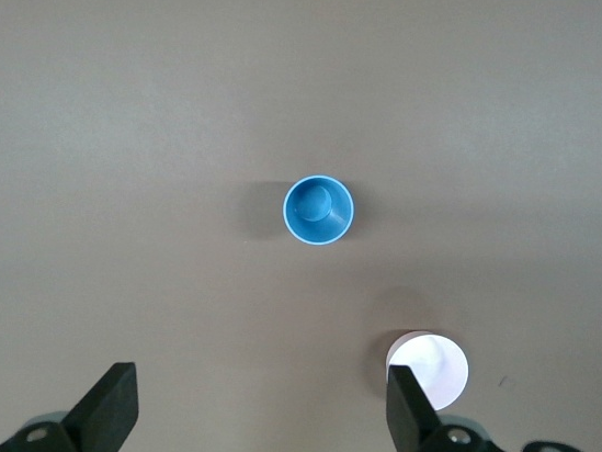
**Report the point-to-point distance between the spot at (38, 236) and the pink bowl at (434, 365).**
Looks like 61.6 centimeters.

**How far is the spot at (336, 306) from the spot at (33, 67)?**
53.9 centimeters or so.

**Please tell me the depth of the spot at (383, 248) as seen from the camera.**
Looks like 62.8 centimeters.

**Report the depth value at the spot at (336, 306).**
Looks like 63.6 centimeters.

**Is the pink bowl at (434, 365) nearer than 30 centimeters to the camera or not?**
no

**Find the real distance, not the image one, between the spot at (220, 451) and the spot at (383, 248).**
~40.5 centimeters

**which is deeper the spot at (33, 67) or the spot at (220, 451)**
It would be the spot at (220, 451).

